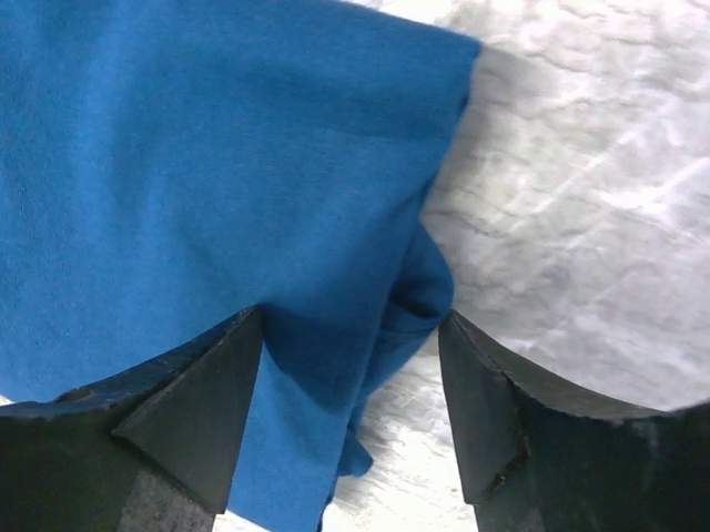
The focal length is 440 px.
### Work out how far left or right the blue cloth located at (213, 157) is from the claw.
left by 3.8 centimeters

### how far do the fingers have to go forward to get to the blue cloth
2.3 centimeters

